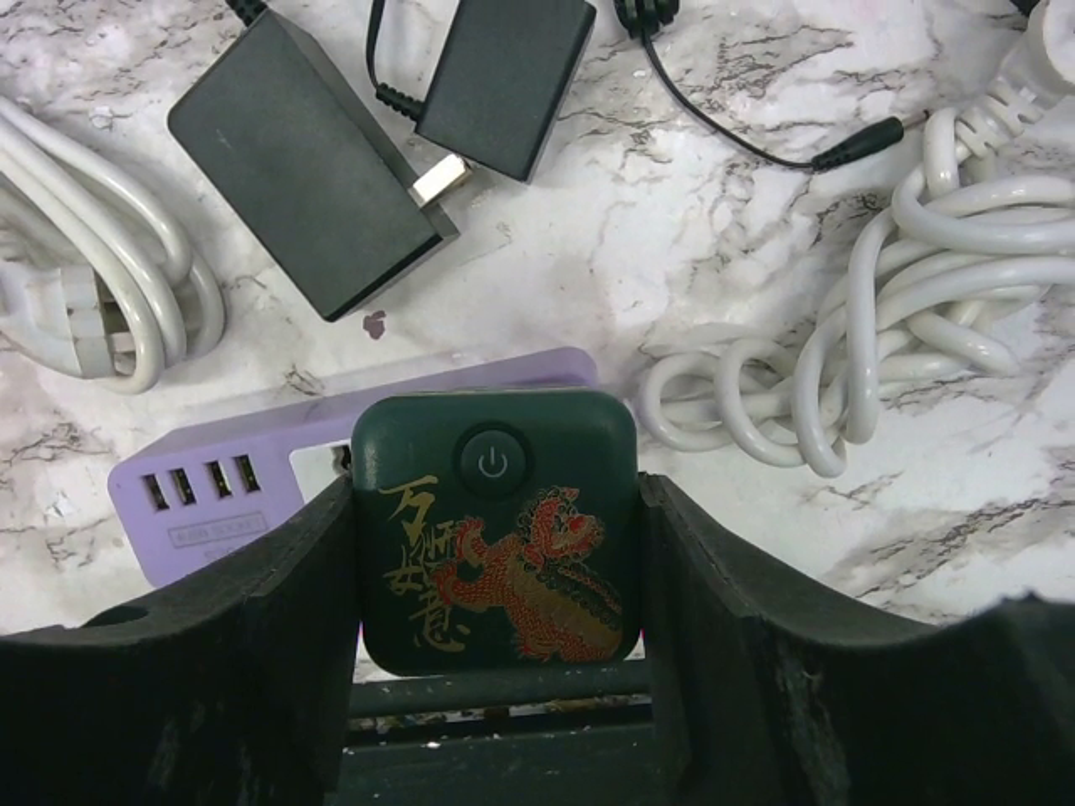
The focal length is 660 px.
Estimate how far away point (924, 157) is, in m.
0.19
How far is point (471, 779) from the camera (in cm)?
27.4
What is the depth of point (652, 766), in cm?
26.9
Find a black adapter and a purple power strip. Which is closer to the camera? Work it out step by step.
Black adapter: pixel (277, 130), depth ≈ 17.6 cm
Purple power strip: pixel (210, 486), depth ≈ 20.7 cm
Depths: 17.6 < 20.7
Closer: black adapter
